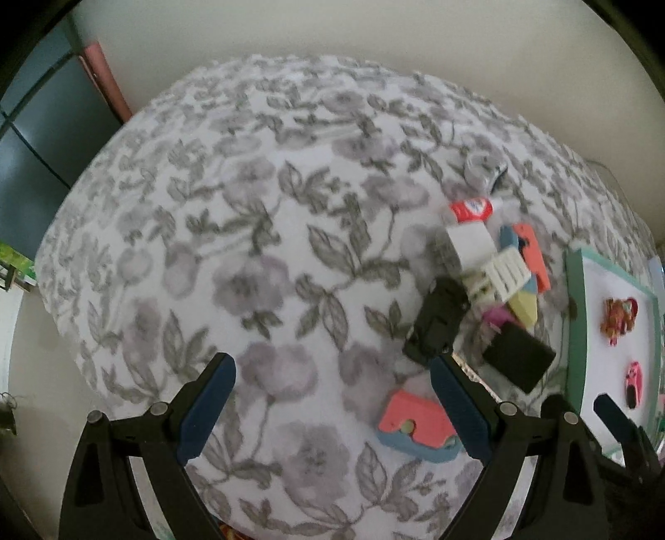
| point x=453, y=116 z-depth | 28 centimeters. |
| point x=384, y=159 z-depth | 25 centimeters. |
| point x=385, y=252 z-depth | 22 centimeters. |
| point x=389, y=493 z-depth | 15 centimeters. |
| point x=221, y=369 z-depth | 9 centimeters. |
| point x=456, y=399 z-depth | 8 centimeters. |
